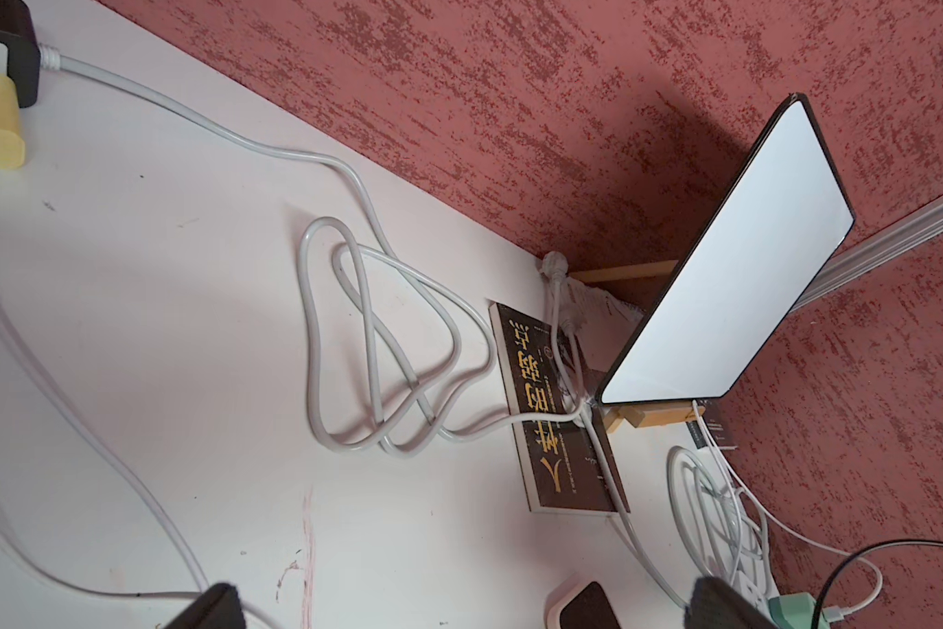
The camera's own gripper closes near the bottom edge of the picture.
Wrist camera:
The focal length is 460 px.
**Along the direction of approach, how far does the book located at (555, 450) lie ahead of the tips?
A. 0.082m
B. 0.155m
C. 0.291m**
C

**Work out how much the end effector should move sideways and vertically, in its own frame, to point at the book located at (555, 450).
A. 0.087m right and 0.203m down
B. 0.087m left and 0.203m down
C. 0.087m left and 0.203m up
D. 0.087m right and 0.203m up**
A

